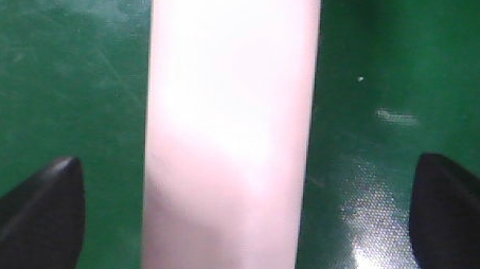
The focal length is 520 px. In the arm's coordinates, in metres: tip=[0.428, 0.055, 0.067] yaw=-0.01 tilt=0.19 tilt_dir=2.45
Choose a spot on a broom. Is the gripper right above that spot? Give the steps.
Broom: pixel (233, 143)
Spot straight below the gripper: (247, 194)
Error right in the picture ≈ -0.003 m
Error up in the picture ≈ 0.012 m
Picture right, in the arm's axes = (cos(yaw), sin(yaw)) = (cos(-0.01), sin(-0.01)) = (1.000, -0.010)
Picture up, in the arm's axes = (-sin(yaw), cos(yaw)) = (0.010, 1.000)
Move = error right · picture right + error up · picture up = -0.003 · (1.000, -0.010) + 0.012 · (0.010, 1.000) = (-0.003, 0.012) m
Goal = tip + move = (0.428, 0.055) + (-0.003, 0.012) = (0.425, 0.067) m
Length of the move = √((-0.003)² + 0.012²) = 0.012 m
Lined up (within 0.02 m)? 0.012 < 0.02, so yes
